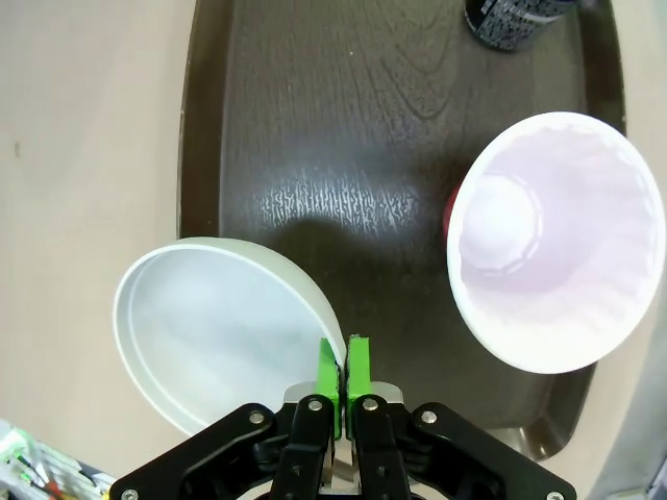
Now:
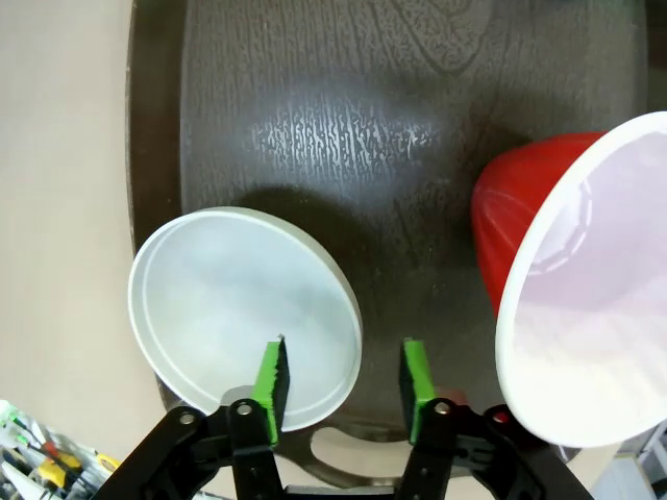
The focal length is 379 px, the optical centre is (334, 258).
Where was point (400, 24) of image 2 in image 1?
[390, 85]
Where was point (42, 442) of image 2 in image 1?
[45, 481]
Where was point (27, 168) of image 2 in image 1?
[73, 197]
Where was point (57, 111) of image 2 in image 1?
[107, 150]
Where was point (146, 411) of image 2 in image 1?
[168, 426]
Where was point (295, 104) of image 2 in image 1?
[313, 148]
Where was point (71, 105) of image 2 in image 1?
[121, 145]
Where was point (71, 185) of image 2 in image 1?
[117, 214]
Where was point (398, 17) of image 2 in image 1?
[388, 80]
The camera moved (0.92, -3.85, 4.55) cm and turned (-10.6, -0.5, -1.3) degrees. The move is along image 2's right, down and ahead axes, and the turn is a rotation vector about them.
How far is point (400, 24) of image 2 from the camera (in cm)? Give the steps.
Match in image 1: (390, 85)
Lens distortion: too large to triangulate
Depth by eye ~ 14.9 cm
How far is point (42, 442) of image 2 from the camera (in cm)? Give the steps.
Match in image 1: (45, 481)
Lens distortion: too large to triangulate
Depth by eye ~ 57.1 cm
